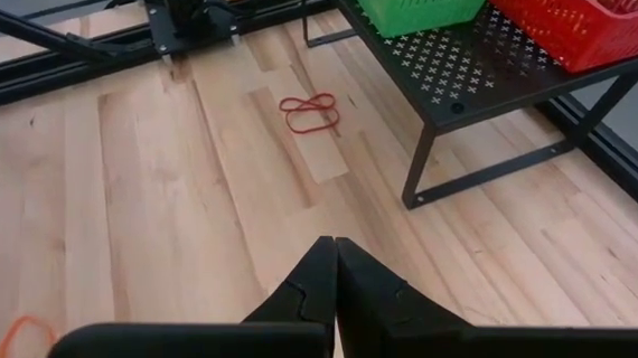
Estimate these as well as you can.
### Which one is closer to the lens, the surface at [611, 186] or the surface at [529, 64], in this image?
surface at [529, 64]

### Which one is closer to the lens, the surface at [225, 112] or the surface at [176, 246], in this image?
surface at [176, 246]

### Which one is closer to the lens, the surface at [383, 347] or the surface at [512, 219], in this image?
surface at [383, 347]

